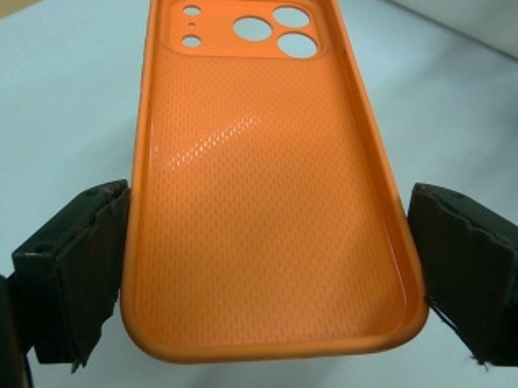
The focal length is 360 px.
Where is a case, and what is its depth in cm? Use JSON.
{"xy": [265, 181], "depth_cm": 10.3}
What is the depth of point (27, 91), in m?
0.267
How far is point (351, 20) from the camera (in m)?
0.305
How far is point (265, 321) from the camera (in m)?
0.086
